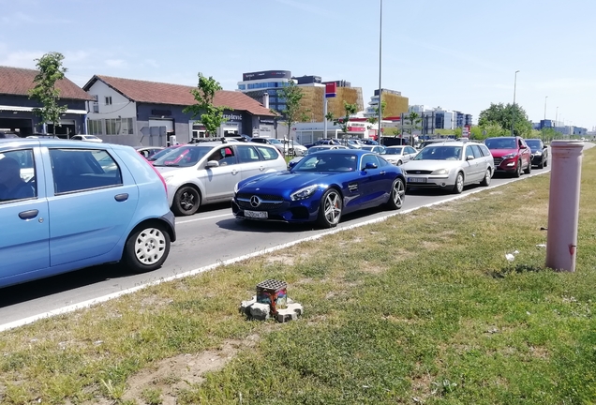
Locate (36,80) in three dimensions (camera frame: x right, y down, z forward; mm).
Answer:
(-18926, -8836, 36406)

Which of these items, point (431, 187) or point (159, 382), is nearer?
point (159, 382)

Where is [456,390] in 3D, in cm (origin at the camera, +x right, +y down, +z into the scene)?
(98, 116, 312)

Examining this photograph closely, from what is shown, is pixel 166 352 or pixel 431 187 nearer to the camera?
pixel 166 352

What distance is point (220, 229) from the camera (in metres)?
9.29

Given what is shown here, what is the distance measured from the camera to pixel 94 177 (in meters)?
5.54

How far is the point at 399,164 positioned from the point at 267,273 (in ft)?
61.6

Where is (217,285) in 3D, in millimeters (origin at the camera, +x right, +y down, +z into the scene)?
(-853, 883, 5367)

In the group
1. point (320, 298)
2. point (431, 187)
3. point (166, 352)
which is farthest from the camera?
point (431, 187)

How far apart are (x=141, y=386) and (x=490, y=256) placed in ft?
15.5

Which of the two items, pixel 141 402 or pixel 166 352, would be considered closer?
pixel 141 402

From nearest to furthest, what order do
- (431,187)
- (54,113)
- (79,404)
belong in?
(79,404), (431,187), (54,113)

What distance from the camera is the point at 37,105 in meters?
40.7

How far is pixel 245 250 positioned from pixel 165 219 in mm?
1612

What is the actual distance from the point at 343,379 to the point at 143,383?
51.2 inches

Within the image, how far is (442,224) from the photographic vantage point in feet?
29.7

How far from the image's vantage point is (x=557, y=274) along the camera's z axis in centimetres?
543

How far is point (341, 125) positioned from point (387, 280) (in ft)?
246

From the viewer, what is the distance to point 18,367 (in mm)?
3537

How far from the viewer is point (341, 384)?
317cm

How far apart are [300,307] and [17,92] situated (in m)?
42.5

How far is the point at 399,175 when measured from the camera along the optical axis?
1174cm

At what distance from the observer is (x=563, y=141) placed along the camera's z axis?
5328 mm
